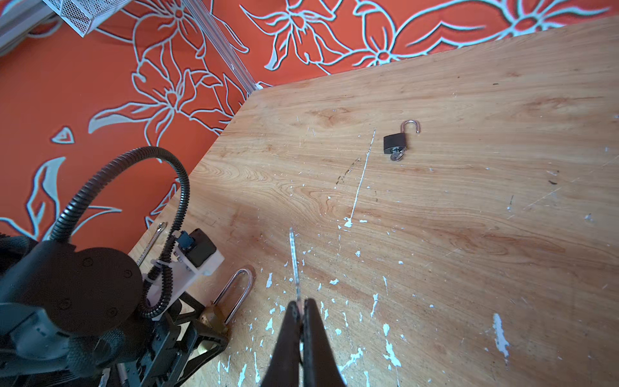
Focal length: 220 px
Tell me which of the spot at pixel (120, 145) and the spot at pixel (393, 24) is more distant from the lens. Probably the spot at pixel (120, 145).
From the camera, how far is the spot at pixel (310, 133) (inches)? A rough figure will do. That's 19 inches.
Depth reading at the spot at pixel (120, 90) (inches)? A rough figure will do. Roughly 23 inches.
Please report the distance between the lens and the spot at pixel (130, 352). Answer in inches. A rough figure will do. 8 inches.
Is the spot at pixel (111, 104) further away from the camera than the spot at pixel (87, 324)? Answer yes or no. Yes
